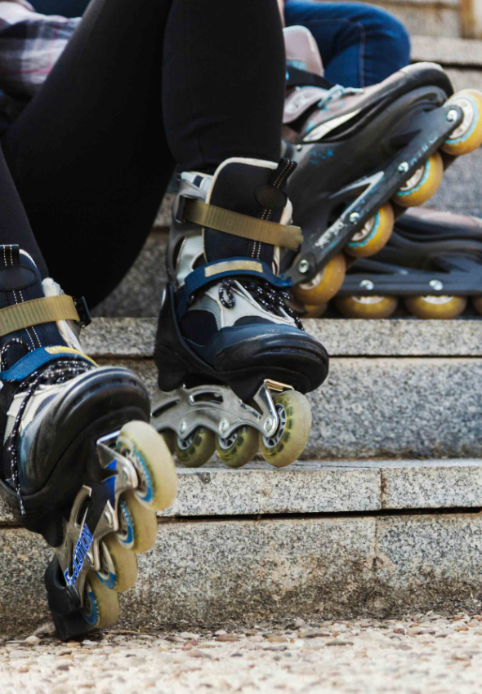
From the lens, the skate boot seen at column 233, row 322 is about 1020 mm away.
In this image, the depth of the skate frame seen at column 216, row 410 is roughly 1089 mm.
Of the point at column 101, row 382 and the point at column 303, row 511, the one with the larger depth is the point at column 303, row 511.
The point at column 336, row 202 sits 1407 mm from the camera.
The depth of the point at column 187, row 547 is 1013 mm.
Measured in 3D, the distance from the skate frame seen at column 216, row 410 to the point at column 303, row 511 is 139 mm.
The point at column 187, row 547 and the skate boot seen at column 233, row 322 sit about 221 mm from each other.
